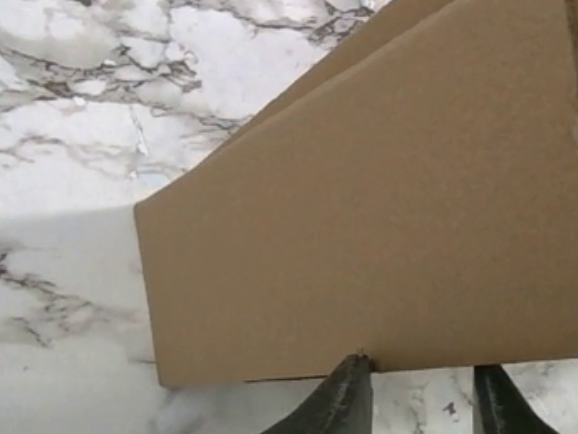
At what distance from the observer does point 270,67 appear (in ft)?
0.96

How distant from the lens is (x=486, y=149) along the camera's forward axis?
0.11 meters

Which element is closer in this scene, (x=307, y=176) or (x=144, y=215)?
(x=307, y=176)

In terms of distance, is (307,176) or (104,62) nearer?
(307,176)

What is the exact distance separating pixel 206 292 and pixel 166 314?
0.102 ft

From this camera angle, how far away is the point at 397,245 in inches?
5.30

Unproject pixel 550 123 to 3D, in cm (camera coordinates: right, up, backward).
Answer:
(3.8, 1.4, -10.1)

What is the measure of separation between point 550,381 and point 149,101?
0.22 meters

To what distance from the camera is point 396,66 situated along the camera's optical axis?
131 mm

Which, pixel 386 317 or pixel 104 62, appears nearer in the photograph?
pixel 386 317

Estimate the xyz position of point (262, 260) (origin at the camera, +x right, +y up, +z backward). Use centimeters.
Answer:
(-0.6, -1.1, -17.9)

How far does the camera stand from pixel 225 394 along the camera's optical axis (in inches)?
10.02

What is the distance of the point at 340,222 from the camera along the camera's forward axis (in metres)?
0.15

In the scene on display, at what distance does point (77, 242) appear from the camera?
0.24m

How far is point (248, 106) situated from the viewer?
0.936 feet

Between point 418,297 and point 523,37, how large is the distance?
50 millimetres

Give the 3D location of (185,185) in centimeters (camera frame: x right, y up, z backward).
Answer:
(-2.7, 0.8, -21.4)

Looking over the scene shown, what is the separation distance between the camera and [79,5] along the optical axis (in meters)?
0.26

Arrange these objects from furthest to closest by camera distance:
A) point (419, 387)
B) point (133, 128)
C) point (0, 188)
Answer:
point (419, 387), point (133, 128), point (0, 188)

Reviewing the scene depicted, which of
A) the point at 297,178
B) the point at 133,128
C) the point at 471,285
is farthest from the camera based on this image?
the point at 133,128

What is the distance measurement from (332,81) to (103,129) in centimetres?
12.7

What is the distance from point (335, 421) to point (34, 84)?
0.18 meters

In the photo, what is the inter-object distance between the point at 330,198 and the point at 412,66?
0.04 meters
